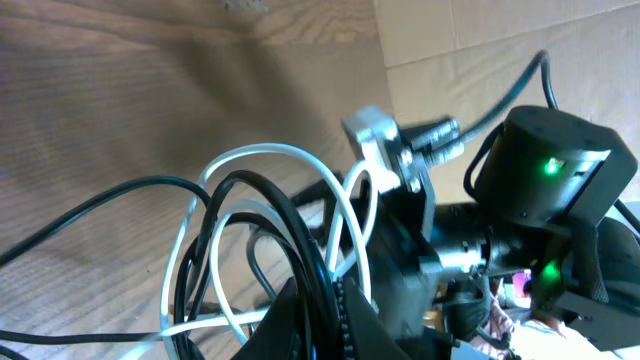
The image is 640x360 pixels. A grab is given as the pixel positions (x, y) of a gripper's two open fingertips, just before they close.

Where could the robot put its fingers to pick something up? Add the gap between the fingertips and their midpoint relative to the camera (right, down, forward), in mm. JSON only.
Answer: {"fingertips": [[99, 173], [115, 216]], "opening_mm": 32, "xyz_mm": [-150, 10, 225]}

